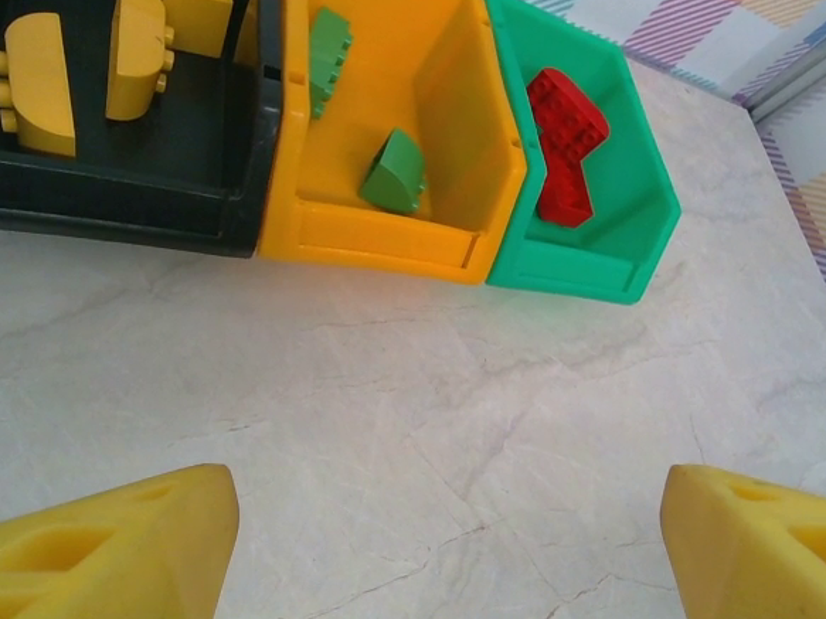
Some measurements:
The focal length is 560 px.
Input: how far forward along the approach axis is the yellow bin at pixel (420,72) relative to the finger tips
Report lengths in cm. Leave out the unit.
Output: 32.9
Input: how far do the fingers have to go forward to get to the black bin at pixel (139,174)
Report lengths in cm. Leave out the unit.
Output: 14.3
Input: Which way to the black bin at pixel (139,174) from the tool tip, left or right?
Output: left
Input: Which way in the onboard image, up or down, gets the tool pointing at the black bin at pixel (139,174)?
Output: up
Input: left/right + up/down from the gripper's centerline to the yellow bin at pixel (420,72)
Report lengths in cm. Leave out the unit. Use signs: + is right and down.
Output: (-1.7, -3.8)
